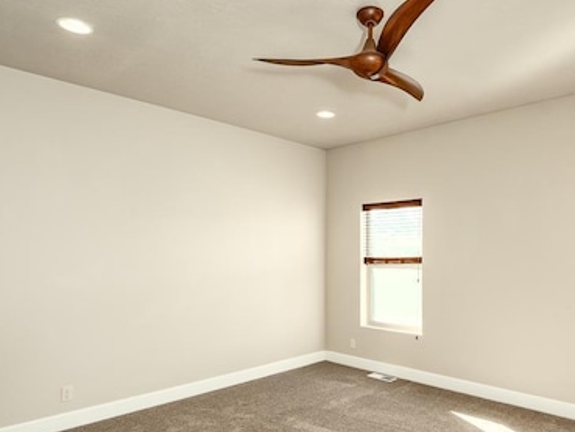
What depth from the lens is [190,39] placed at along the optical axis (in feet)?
9.98

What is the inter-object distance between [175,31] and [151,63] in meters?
0.57

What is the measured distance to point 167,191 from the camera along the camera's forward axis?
4389 millimetres

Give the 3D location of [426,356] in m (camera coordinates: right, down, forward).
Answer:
(1.49, 1.50, 4.34)

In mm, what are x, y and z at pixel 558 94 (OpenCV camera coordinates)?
(2292, -1030, 3434)

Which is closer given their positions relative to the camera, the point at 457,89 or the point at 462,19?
the point at 462,19

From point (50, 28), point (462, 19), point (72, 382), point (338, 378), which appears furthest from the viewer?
point (338, 378)

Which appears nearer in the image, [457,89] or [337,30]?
[337,30]

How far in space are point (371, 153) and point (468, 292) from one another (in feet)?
6.65

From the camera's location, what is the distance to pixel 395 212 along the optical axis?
16.2 ft

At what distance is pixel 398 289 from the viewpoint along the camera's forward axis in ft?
15.9

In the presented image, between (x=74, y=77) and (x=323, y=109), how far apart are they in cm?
200

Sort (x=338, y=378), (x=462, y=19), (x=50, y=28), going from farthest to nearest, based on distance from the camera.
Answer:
(x=338, y=378)
(x=50, y=28)
(x=462, y=19)

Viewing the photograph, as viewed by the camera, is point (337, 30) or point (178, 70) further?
point (178, 70)

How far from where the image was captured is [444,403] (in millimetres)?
3695

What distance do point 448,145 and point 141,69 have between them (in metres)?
2.82

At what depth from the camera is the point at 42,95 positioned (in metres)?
3.84

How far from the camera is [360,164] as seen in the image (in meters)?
5.28

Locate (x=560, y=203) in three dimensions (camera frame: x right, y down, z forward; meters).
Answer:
(2.34, -0.11, 3.40)

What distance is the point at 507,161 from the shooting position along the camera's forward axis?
3807 millimetres

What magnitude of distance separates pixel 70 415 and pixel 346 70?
3434mm

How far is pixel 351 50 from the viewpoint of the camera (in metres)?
2.99

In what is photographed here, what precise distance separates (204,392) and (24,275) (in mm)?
1889
